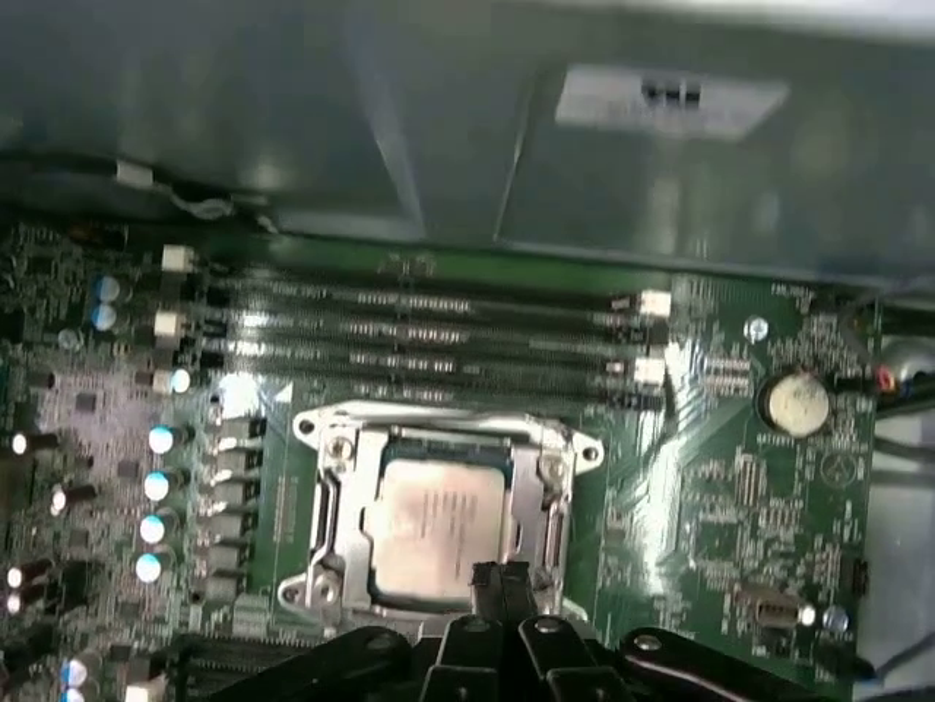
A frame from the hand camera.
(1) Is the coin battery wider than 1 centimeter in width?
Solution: Yes.
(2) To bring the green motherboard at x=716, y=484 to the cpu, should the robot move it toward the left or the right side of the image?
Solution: left
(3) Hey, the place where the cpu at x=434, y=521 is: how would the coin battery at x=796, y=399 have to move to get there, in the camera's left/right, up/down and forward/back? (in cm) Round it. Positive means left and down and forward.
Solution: [+12, +4, +0]
